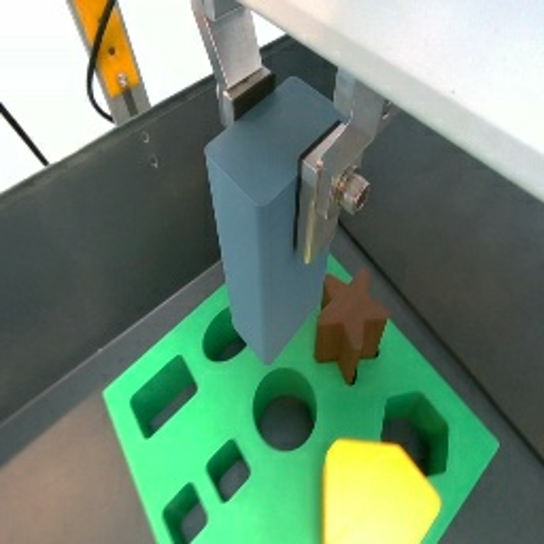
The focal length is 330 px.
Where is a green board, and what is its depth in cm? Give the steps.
Location: (181, 462)
Opposite edges: (111, 415), (472, 415)
Size in pixels = 472 - 111 = 361 px
True size: about 29.4 cm
Depth = focal length * true size / size in pixels = 330 * 29.4 / 361 = 26.9 cm
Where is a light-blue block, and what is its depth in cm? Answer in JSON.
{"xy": [253, 164], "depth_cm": 11.3}
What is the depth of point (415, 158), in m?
0.351
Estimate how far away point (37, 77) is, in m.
0.594
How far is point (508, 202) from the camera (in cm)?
29.5
